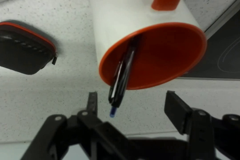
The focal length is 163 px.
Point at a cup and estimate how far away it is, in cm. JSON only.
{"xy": [126, 20], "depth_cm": 10.6}
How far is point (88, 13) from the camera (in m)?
0.20
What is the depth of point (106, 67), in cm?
13.5
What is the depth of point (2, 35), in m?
0.18
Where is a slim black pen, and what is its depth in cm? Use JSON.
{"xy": [124, 81], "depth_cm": 14.4}
